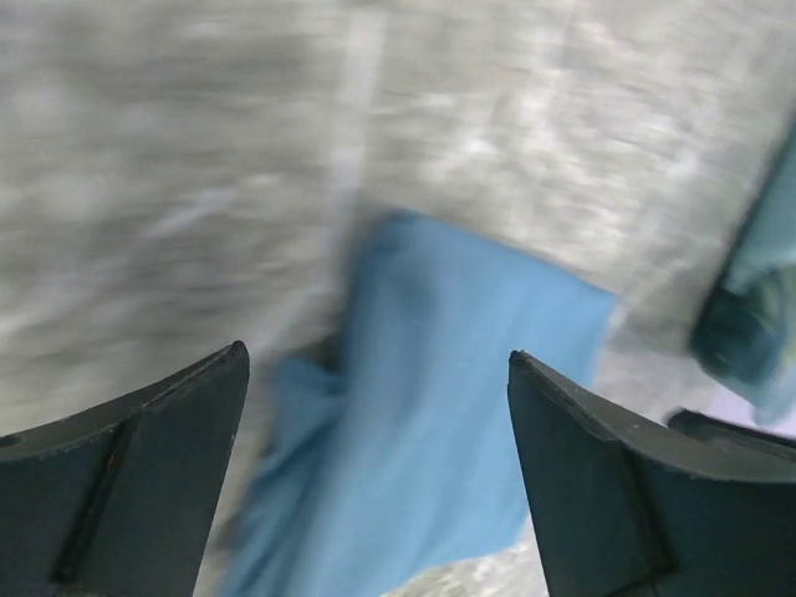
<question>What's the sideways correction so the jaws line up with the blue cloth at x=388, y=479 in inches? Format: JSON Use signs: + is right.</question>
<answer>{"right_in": 0.1}</answer>
